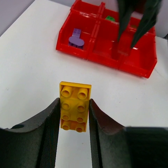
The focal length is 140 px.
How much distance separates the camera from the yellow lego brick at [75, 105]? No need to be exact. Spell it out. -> Fourteen centimetres
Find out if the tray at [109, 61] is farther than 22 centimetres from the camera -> Yes
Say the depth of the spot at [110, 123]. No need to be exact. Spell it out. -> Eight centimetres
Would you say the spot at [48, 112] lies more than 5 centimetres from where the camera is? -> Yes
